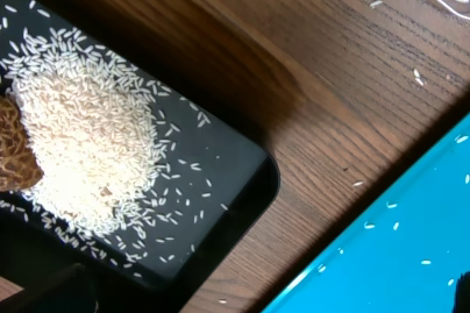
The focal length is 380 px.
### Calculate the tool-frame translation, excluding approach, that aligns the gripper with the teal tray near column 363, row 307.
To center the teal tray near column 363, row 307 on the tool axis, the gripper moves 69 mm right and 164 mm down.

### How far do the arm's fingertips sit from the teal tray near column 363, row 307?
The fingertips are 226 mm from the teal tray near column 363, row 307.

